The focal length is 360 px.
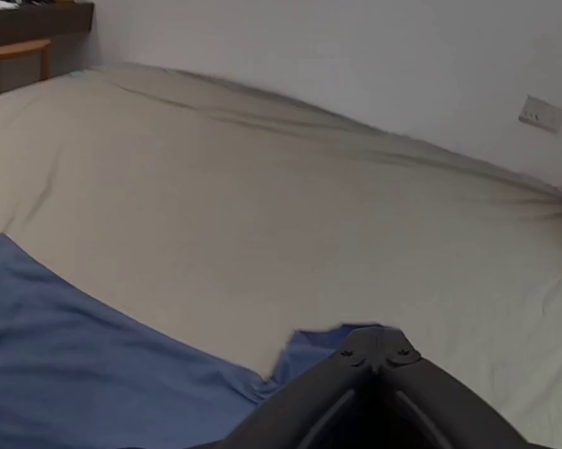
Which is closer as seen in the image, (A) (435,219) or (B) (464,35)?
(A) (435,219)

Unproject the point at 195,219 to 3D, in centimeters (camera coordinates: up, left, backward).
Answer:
(0.7, 15.0, -62.5)

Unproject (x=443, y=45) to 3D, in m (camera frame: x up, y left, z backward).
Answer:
(0.609, -0.531, -1.023)

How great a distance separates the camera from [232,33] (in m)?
1.251

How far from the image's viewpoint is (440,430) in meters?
0.061

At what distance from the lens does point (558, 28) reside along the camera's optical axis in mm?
833

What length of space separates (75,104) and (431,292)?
107.7 centimetres

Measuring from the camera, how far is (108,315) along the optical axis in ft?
1.409

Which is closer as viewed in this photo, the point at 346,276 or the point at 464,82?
the point at 346,276

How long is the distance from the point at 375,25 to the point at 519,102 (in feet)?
1.944

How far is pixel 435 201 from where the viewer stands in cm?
82.4

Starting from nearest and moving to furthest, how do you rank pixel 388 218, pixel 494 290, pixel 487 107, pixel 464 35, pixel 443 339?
pixel 443 339 < pixel 494 290 < pixel 388 218 < pixel 464 35 < pixel 487 107

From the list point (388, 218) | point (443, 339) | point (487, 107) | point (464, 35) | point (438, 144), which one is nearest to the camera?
point (443, 339)

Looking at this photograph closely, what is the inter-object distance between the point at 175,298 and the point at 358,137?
833 millimetres

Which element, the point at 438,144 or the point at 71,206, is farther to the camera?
the point at 438,144

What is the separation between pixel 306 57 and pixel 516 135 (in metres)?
0.832

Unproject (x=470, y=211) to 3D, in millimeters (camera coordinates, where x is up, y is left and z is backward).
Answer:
(25, -468, -807)

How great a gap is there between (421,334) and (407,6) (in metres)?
1.063

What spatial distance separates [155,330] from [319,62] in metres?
1.085

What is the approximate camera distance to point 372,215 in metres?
0.727

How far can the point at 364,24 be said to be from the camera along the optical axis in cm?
108.1

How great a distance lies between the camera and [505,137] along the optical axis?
1092 millimetres

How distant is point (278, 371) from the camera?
401 mm
